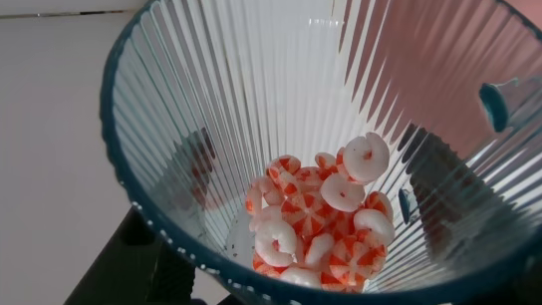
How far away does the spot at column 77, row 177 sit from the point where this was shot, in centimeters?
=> Approx. 35cm
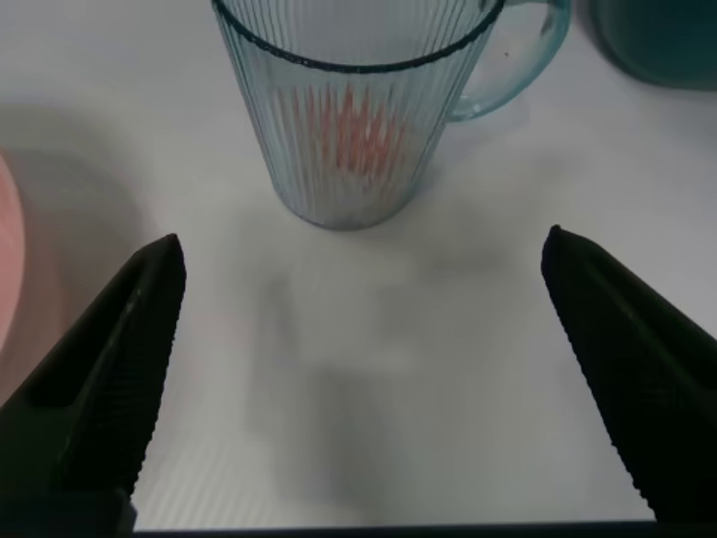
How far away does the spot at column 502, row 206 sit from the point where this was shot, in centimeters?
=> Approx. 23cm
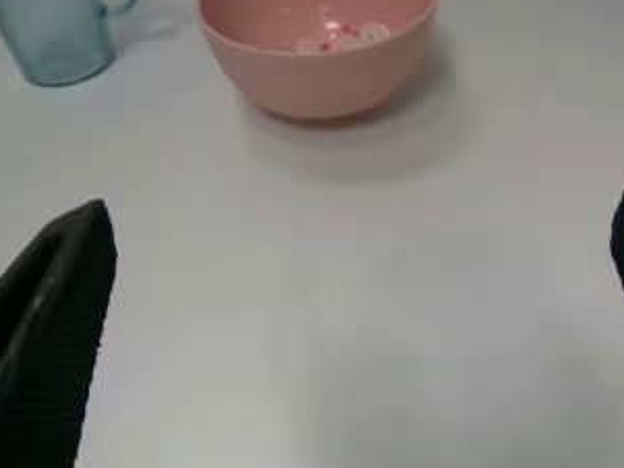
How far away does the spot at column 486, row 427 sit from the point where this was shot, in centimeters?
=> Approx. 28cm
